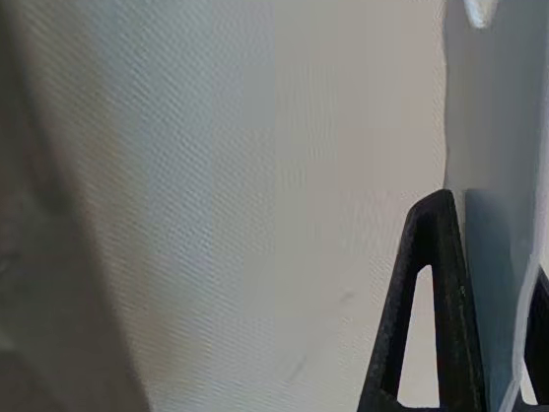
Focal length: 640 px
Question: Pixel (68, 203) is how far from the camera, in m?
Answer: It's 0.171 metres away.

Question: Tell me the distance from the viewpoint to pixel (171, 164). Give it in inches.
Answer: Looks like 7.6 inches.

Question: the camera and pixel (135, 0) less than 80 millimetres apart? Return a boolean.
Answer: False

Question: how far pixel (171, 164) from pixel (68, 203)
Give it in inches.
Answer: roughly 1.3 inches

